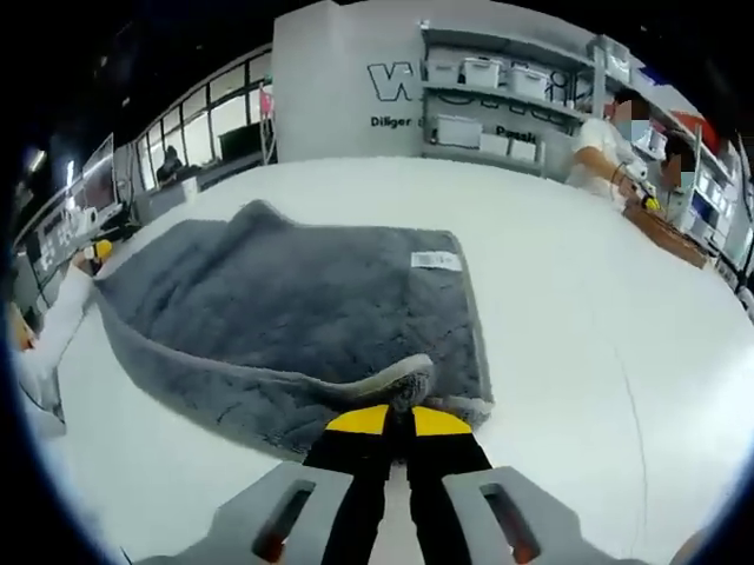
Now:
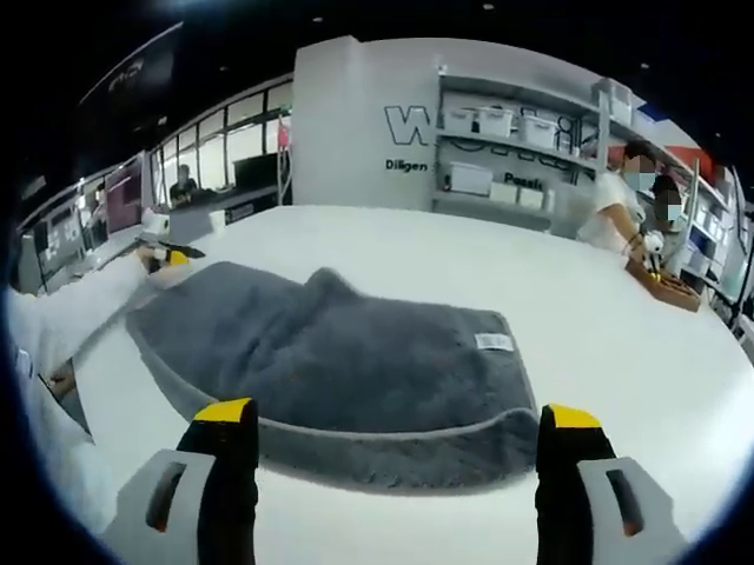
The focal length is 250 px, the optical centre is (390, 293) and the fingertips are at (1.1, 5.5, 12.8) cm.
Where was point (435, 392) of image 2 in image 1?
[339, 319]
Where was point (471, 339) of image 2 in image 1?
[405, 258]
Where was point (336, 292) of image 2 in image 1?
[265, 223]
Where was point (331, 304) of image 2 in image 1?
[256, 235]
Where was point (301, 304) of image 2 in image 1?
[223, 237]
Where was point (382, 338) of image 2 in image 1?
[297, 262]
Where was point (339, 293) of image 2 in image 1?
[268, 224]
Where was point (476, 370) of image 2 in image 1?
[400, 291]
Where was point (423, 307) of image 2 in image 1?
[356, 230]
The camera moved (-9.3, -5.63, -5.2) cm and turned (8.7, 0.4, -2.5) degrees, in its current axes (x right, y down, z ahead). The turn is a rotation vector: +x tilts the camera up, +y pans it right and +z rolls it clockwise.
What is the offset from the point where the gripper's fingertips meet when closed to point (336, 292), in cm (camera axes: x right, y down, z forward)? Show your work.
In image 1: (265, 223)
Lens distortion: too large to triangulate
Estimated depth ≈ 36.7 cm
Right of the camera ≈ -8.1 cm
Down from the camera ≈ -0.2 cm
Offset = (right, down, depth) - fingertips = (-8.1, -0.2, 36.7) - (1.1, 5.5, 12.8) = (-9.2, -5.7, 23.9) cm
If I closed now, would that point be between the fingertips? no
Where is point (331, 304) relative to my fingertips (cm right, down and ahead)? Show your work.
In image 1: (256, 235)
Lens distortion: too large to triangulate
Estimated depth ≈ 36.3 cm
Right of the camera ≈ -8.7 cm
Down from the camera ≈ 1.5 cm
Offset = (right, down, depth) - fingertips = (-8.7, 1.5, 36.3) - (1.1, 5.5, 12.8) = (-9.8, -4.0, 23.5) cm
If I closed now, would that point be between the fingertips? no
